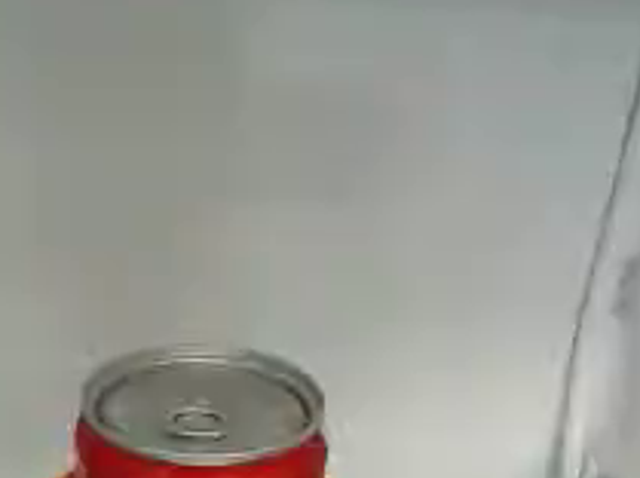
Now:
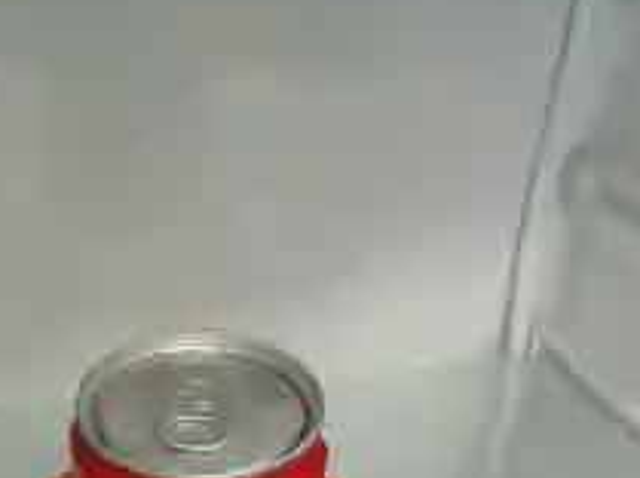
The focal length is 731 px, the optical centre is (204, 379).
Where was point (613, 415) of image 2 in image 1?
out of view
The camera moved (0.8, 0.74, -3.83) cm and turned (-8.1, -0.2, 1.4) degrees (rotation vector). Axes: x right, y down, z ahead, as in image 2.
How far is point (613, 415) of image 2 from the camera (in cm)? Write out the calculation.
Same point in image 1: out of view, so can't triangulate
Estimated depth ≈ 32.3 cm
